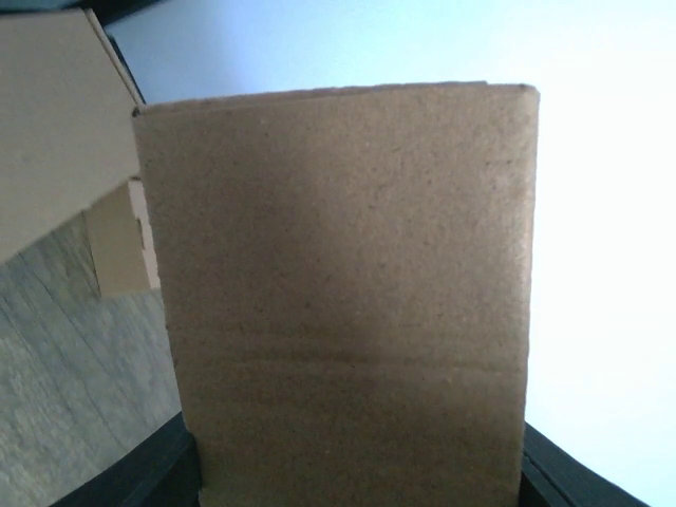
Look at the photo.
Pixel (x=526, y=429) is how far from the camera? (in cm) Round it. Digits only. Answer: 7
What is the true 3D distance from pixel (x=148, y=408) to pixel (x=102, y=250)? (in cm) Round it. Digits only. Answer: 17
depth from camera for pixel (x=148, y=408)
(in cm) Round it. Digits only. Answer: 43
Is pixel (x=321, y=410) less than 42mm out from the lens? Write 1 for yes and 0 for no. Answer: 0
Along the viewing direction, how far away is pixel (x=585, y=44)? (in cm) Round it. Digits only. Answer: 40
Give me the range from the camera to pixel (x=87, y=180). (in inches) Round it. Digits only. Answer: 8
